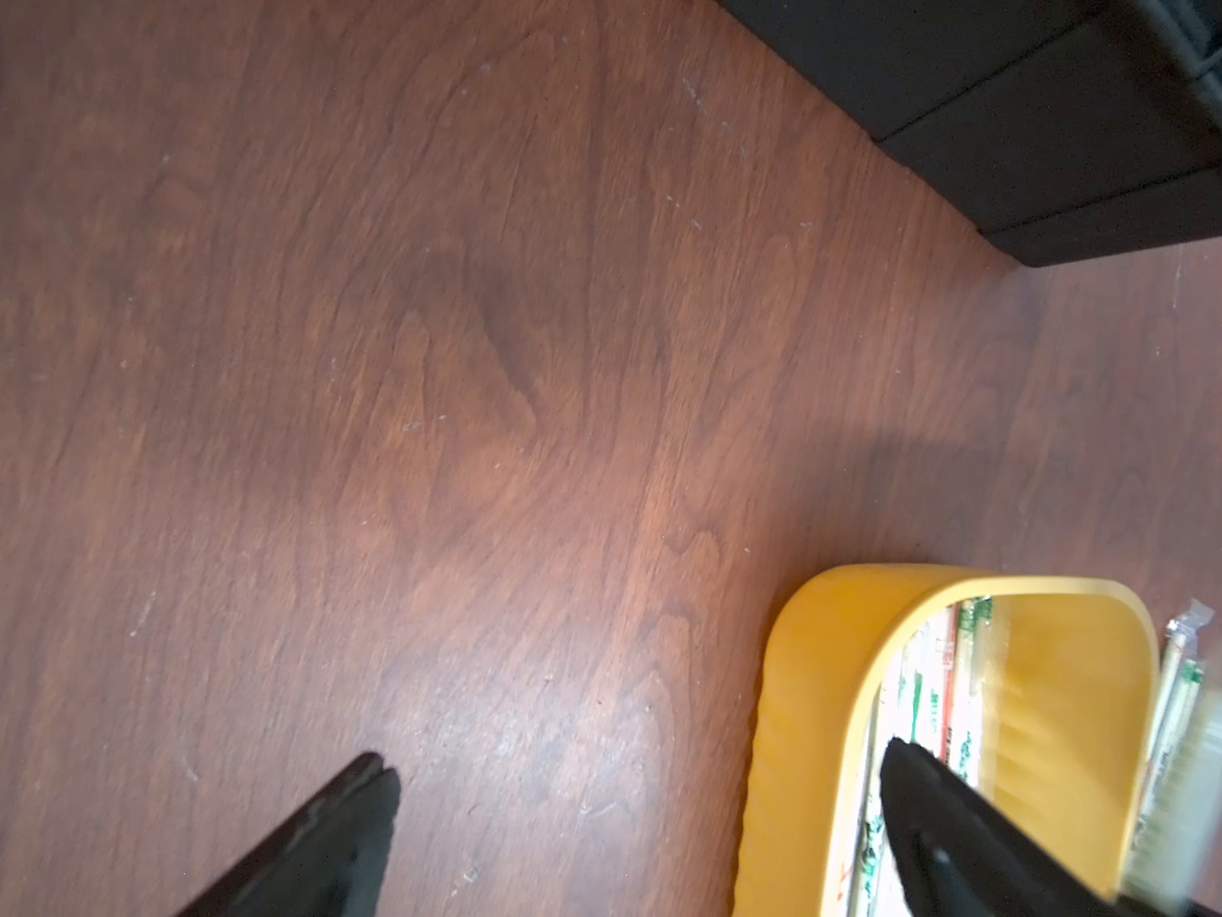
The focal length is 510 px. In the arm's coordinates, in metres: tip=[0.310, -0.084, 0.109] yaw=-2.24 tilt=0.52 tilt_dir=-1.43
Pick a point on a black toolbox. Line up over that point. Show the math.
Black toolbox: at (1107, 125)
Where the gripper would land: (548, 590)
Error right in the image: about 0.162 m
Error up in the image: about 0.141 m
Image right, in the arm's axes = (cos(yaw), sin(yaw)) = (cos(-2.24), sin(-2.24)) = (-0.620, -0.784)
Image up, in the arm's axes = (-sin(yaw), cos(yaw)) = (0.784, -0.620)
Move = error right * image right + error up * image up = 0.162 * (-0.620, -0.784) + 0.141 * (0.784, -0.620) = (0.010, -0.214) m
New position = tip + move = (0.310, -0.084) + (0.010, -0.214) = (0.320, -0.298) m
Distance to move = sqrt(0.010^2 + (-0.214)^2) = 0.214 m
Already lined up (within 0.02 m)? 0.214 >= 0.02, so no
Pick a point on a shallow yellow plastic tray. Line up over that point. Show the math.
Shallow yellow plastic tray: at (1081, 666)
Where the gripper would land: (548, 590)
Error right in the image: about 0.230 m
Error up in the image: about -0.049 m
Image right, in the arm's axes = (cos(yaw), sin(yaw)) = (cos(-2.24), sin(-2.24)) = (-0.620, -0.784)
Image up, in the arm's axes = (-sin(yaw), cos(yaw)) = (0.784, -0.620)
Move = error right * image right + error up * image up = 0.230 * (-0.620, -0.784) + (-0.049) * (0.784, -0.620) = (-0.181, -0.150) m
New position = tip + move = (0.310, -0.084) + (-0.181, -0.150) = (0.129, -0.234) m
Distance to move = sqrt((-0.181)^2 + (-0.150)^2) = 0.235 m
Already lined up (within 0.02 m)? 0.235 >= 0.02, so no
